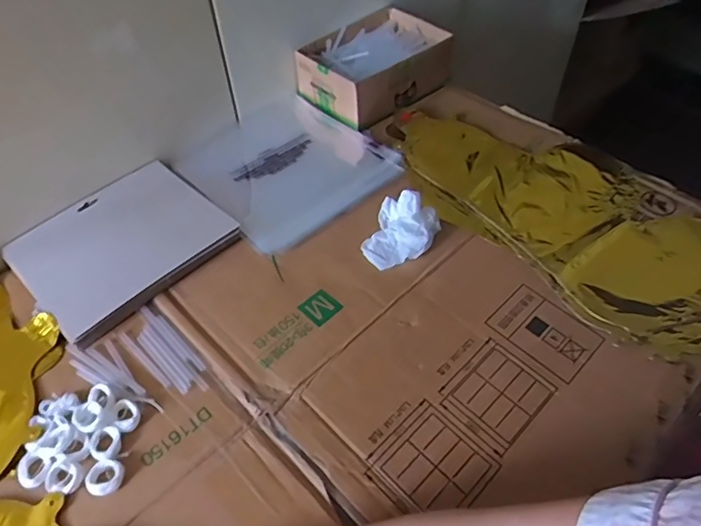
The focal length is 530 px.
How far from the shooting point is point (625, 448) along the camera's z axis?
435 mm

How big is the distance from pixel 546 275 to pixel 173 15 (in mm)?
502

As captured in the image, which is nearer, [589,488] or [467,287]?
[589,488]

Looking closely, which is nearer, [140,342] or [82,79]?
[140,342]

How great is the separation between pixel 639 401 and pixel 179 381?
40.9 cm

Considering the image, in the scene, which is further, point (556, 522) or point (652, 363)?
point (652, 363)

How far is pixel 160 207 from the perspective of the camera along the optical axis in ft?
1.990

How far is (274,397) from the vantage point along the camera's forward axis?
1.523 ft

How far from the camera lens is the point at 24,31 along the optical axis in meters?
0.558

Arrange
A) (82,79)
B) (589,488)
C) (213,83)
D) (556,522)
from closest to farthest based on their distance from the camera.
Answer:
(556,522)
(589,488)
(82,79)
(213,83)

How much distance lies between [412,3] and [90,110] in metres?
0.859

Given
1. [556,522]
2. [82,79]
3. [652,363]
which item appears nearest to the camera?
[556,522]

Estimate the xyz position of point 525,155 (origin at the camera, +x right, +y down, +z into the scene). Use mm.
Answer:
(228, -140, 688)

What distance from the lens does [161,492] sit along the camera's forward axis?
0.413 m

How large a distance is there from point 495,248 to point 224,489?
14.23 inches

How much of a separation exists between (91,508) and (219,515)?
10.1 cm

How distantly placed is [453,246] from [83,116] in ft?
1.485

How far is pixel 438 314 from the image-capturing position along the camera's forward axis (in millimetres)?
522

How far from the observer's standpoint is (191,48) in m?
0.628

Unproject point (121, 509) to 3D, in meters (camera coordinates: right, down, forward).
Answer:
(-0.176, 0.190, 0.407)

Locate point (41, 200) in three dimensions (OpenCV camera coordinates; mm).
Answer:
(-374, -76, 639)

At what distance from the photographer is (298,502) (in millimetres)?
409

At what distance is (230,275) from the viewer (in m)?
0.558
